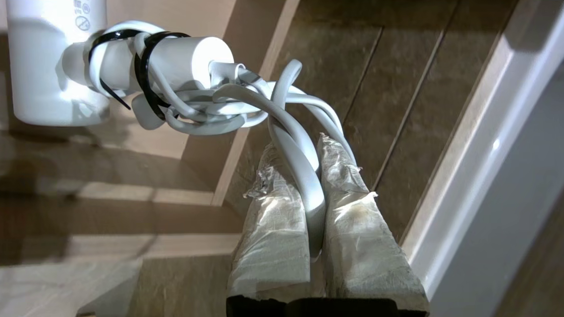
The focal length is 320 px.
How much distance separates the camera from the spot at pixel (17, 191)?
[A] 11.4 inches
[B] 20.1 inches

A

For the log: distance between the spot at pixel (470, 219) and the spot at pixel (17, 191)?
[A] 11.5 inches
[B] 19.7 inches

B

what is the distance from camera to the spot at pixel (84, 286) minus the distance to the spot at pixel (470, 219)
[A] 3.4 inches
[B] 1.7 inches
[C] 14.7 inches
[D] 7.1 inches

C

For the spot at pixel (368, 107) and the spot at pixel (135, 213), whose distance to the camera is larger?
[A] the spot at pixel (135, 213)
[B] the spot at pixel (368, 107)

B

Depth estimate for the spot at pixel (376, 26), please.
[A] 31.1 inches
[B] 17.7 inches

B

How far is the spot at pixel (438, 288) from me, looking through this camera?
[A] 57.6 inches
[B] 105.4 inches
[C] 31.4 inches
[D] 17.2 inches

D

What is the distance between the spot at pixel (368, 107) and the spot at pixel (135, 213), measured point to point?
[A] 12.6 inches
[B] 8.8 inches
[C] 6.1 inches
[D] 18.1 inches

A

